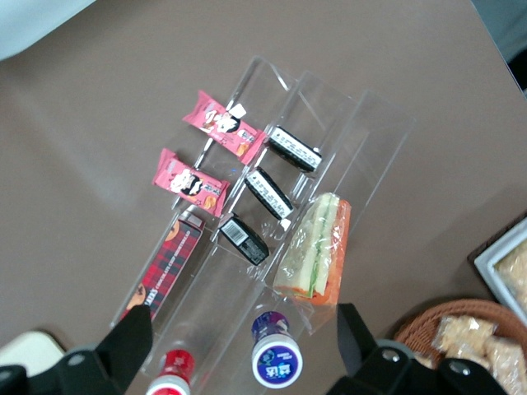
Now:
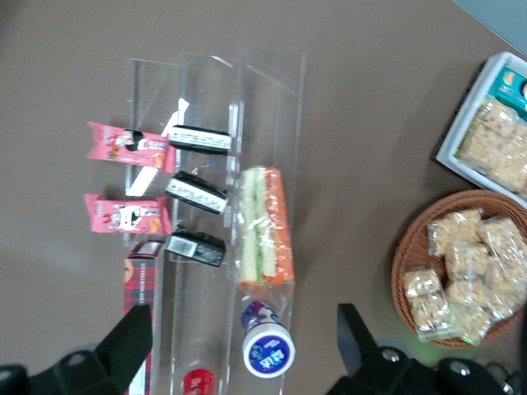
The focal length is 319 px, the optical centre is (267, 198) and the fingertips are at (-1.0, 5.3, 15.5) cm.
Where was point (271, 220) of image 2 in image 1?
[333, 245]
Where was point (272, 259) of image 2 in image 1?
[325, 280]
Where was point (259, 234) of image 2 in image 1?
[320, 253]
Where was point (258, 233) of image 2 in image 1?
[319, 251]
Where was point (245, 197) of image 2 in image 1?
[316, 216]
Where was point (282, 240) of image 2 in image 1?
[336, 267]
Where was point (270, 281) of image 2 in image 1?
[314, 298]
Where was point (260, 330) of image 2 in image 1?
[279, 339]
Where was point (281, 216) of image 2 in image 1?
[341, 246]
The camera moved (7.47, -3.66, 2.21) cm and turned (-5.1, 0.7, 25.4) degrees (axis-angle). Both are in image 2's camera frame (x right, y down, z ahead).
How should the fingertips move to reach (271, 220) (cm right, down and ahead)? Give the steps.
Same point in image 1: (333, 245)
Lens distortion: small
With the camera's turn undone = (333, 245) rotated by (5.1, -0.7, -25.4) degrees = (336, 185)
Shift in x = 336 - 271 = 65 px
Pixels from centre = 336 - 267 = 69 px
Depth = (focal length * move right - pixels from centre * move ahead) / shift = (319 * 7.47 - 69 * 2.21) / 65 = (2382.93 - 152.49) / 65 = 2230.44 / 65 = 34.3 cm
Right of the camera = (x - centre x) * depth / focal length = (271 - 267) * 34.3 / 319 = 0.4 cm
Down from the camera = (y - centre y) * depth / focal length = (220 - 198) * 34.3 / 319 = 2.4 cm
From the fingertips = (right, down, depth) - fingertips = (0.4, 2.4, 34.3) - (-1.0, 5.3, 15.5) = (1.4, -2.9, 18.8) cm
Between the fingers? no
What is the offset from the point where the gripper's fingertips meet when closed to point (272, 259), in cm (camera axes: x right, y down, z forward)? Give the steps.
Same point in image 1: (325, 280)
Lens distortion: small
With the camera's turn undone = (325, 280) rotated by (5.1, -0.7, -25.4) degrees = (343, 220)
Shift in x = 343 - 272 = 71 px
Pixels from centre = 343 - 267 = 76 px
Depth = (focal length * move right - pixels from centre * move ahead) / shift = (319 * 7.47 - 76 * 2.21) / 71 = (2382.93 - 167.96) / 71 = 2214.97 / 71 = 31.2 cm
Right of the camera = (x - centre x) * depth / focal length = (272 - 267) * 31.2 / 319 = 0.5 cm
Down from the camera = (y - centre y) * depth / focal length = (259 - 198) * 31.2 / 319 = 6.0 cm
From the fingertips = (right, down, depth) - fingertips = (0.5, 6.0, 31.2) - (-1.0, 5.3, 15.5) = (1.5, 0.7, 15.7) cm
Between the fingers? no
